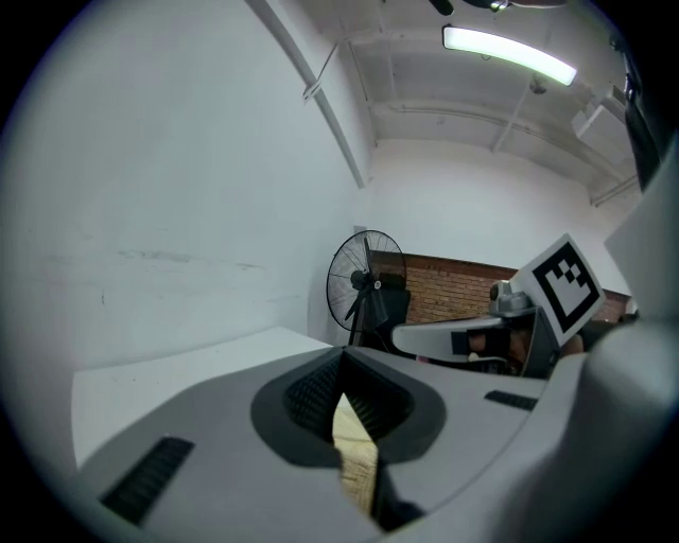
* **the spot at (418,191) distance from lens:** 1.64 metres
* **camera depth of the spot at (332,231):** 1.25 metres
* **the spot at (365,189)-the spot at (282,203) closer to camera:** the spot at (282,203)
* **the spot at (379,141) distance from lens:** 1.88 metres
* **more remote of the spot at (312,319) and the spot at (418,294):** the spot at (418,294)
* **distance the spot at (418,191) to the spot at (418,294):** 1.21 metres
